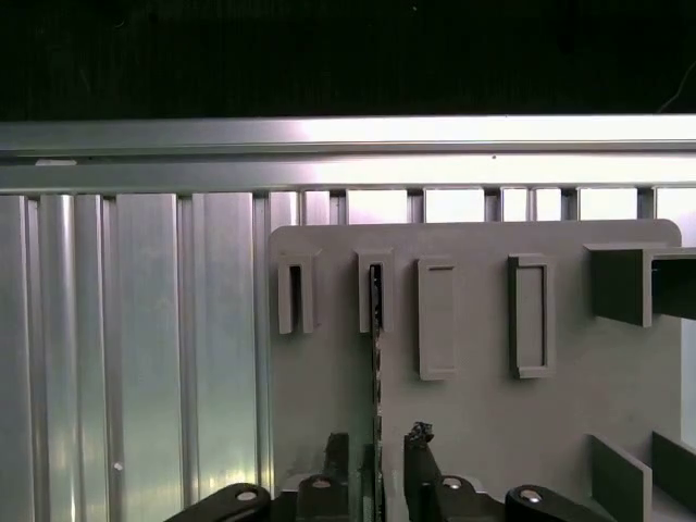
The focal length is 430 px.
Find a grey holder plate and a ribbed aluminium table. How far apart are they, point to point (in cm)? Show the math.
Grey holder plate: pixel (479, 413), depth ≈ 21.6 cm
Ribbed aluminium table: pixel (131, 348), depth ≈ 22.1 cm
Gap in the image plane ≈ 18.1 cm
Depth gap = 22.1 - 21.6 = 0.5 cm
Total distance = √(gap in the image plane² + depth gap²) = √(18.1² + 0.5²) = 18.1 cm
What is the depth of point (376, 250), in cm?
20.3
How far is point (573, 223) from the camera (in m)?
0.213
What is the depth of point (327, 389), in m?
0.217
